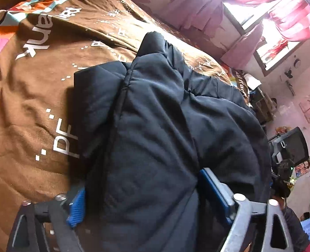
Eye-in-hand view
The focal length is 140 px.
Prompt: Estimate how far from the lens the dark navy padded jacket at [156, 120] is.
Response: The depth is 9.8 cm.

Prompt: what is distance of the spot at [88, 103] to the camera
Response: Depth: 10.3 cm.

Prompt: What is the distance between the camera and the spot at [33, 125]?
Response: Around 8.8 cm.

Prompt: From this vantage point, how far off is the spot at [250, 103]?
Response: It's 135.6 cm away.

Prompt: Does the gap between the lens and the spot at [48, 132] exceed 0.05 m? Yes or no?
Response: Yes

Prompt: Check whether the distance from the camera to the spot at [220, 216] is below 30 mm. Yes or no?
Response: No

